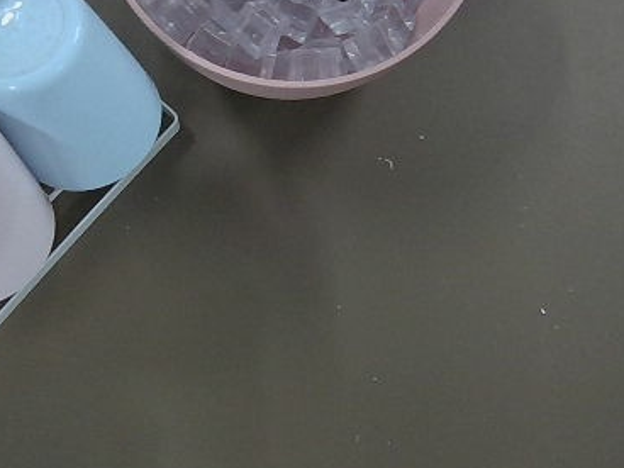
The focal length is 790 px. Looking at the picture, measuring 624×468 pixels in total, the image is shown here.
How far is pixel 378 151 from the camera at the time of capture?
478 mm

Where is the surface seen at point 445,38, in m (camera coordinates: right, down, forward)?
(0.083, -0.123, 0.494)

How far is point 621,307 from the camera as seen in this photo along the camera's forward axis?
0.471 meters

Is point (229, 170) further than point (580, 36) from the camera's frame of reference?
No

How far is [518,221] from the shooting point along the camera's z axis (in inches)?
18.74

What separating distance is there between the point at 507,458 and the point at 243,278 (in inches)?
7.07

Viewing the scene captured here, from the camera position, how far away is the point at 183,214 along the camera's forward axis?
0.461 m

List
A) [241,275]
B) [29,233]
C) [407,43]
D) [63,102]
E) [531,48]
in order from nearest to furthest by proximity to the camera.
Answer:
1. [63,102]
2. [29,233]
3. [407,43]
4. [241,275]
5. [531,48]

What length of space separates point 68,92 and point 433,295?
0.802ft

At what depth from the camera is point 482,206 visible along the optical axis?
47.6 cm

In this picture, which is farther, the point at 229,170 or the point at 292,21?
the point at 229,170

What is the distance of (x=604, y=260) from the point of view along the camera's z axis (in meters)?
0.476

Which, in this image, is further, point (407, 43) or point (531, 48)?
point (531, 48)

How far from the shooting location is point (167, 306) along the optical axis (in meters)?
0.451

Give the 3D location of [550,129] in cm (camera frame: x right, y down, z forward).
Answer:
(14.6, -6.4, 48.8)

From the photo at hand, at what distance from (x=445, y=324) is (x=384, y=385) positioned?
0.050 metres

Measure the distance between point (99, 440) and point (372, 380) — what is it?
0.156 meters

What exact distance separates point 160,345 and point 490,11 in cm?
29.0

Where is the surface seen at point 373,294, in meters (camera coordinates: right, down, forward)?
(0.036, 0.035, 0.461)

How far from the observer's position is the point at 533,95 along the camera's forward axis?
19.36 inches

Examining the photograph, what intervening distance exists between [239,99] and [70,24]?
177 millimetres

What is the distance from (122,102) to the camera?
344 mm

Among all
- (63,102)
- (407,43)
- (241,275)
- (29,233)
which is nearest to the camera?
(63,102)
